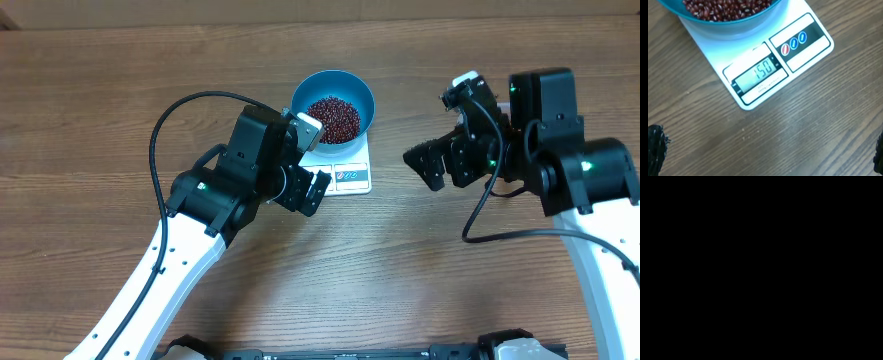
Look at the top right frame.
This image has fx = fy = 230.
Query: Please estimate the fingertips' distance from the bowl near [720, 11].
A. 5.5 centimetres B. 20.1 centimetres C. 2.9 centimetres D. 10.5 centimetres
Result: B
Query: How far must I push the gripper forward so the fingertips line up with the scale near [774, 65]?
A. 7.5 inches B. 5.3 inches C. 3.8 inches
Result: A
